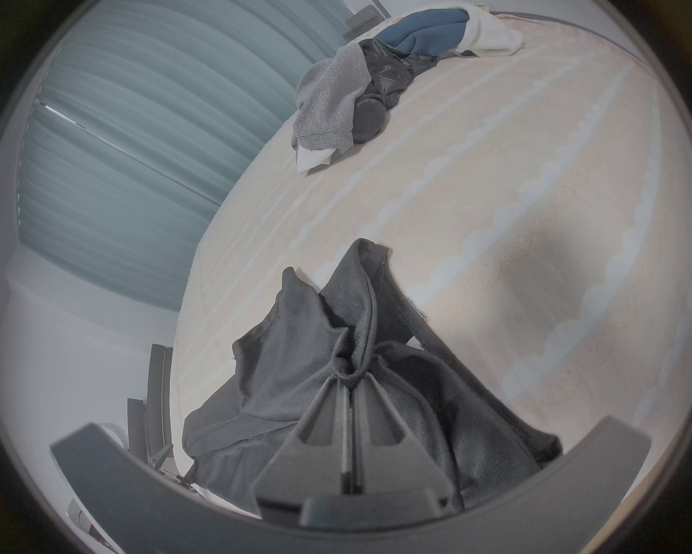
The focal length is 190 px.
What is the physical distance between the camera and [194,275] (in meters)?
0.78

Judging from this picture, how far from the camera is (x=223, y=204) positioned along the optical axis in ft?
3.13

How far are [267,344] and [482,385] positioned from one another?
7.91 inches

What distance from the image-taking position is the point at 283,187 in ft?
1.13

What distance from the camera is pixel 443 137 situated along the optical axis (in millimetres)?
146

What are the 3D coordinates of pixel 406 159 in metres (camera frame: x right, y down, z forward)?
(0.063, -0.122, 0.168)

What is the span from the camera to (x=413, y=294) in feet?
0.40

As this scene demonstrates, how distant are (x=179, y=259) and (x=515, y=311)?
217.7 centimetres

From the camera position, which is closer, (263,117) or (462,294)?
(462,294)

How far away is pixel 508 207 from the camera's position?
9.6cm

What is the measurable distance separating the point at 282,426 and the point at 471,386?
162mm

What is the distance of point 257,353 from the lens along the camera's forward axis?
0.20 metres

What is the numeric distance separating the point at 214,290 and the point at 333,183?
40.7 centimetres

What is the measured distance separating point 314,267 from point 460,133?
0.667 ft

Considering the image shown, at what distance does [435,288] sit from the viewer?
0.375 ft

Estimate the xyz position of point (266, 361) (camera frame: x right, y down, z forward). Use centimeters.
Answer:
(-8.8, 9.3, 18.7)

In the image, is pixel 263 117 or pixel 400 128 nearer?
pixel 400 128

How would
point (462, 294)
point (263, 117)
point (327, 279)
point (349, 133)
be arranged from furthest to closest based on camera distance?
1. point (263, 117)
2. point (349, 133)
3. point (327, 279)
4. point (462, 294)

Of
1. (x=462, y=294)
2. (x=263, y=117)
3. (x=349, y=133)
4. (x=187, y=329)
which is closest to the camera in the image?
(x=462, y=294)

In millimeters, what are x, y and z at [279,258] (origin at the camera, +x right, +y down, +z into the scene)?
(-90, -27, 249)

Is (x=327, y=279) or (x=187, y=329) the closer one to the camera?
(x=327, y=279)

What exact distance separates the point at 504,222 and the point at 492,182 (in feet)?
0.12

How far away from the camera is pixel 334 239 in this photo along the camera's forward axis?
0.19m
